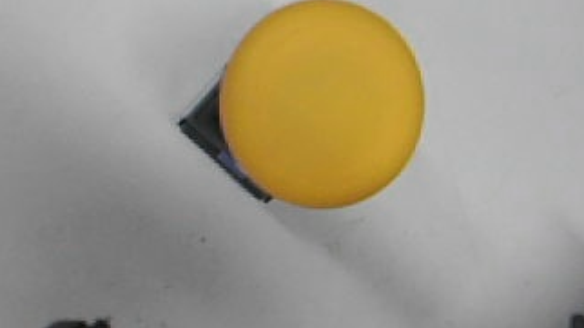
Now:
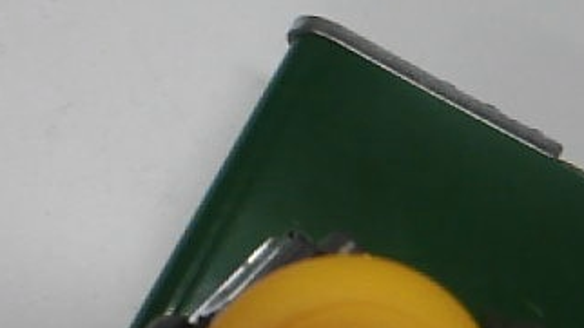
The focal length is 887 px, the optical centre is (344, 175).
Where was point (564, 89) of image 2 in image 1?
out of view
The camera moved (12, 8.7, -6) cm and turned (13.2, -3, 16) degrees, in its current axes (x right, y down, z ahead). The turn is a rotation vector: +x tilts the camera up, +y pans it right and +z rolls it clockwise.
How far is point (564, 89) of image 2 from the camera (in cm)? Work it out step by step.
Same point in image 1: out of view, so can't triangulate
Depth: about 32.8 cm
